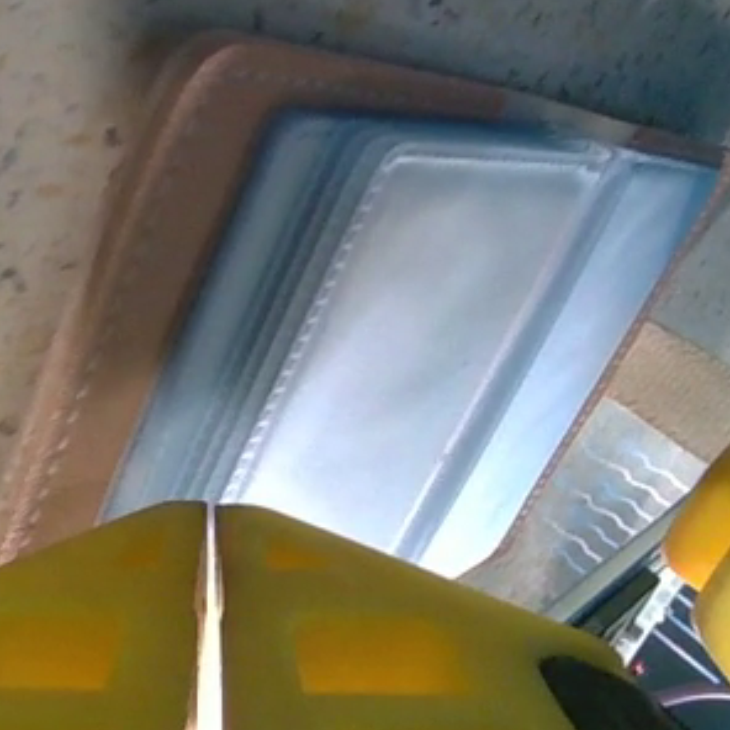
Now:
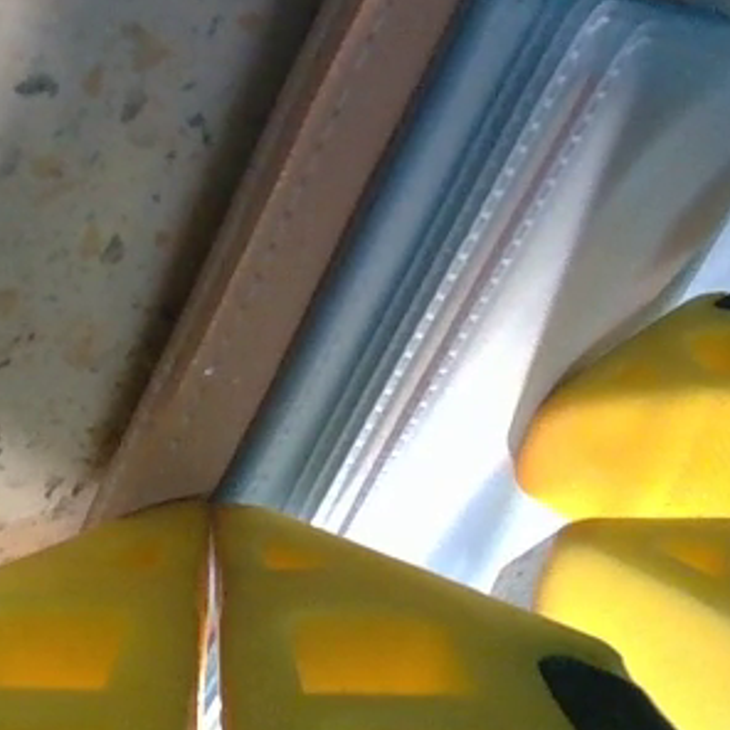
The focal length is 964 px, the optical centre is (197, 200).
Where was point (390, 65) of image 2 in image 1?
[177, 219]
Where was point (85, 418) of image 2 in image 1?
out of view
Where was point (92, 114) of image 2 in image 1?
out of view
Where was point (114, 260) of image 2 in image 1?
out of view
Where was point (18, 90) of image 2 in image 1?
out of view
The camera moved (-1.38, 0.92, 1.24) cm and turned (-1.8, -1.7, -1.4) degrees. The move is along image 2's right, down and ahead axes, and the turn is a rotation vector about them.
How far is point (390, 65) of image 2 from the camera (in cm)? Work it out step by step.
Same point in image 1: (177, 219)
Lens distortion: small
Corrected for the turn = (177, 219) rotated by (1.8, 1.7, 1.4) degrees = (206, 189)
Parallax in x = 206 − 390 = -184 px
Pixels from centre = 206 − 197 = 9 px
Depth = (focal length × move right − pixels from centre × move ahead) / parallax = (964 × (-1.38) − 9 × 1.24) / (-184) = (-1330.32 − 11.16) / (-184) = -1341.48 / (-184) = 7.3 cm
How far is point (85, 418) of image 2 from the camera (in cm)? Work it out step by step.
Same point in image 1: out of view, so can't triangulate
Depth by eye ≈ 8.2 cm
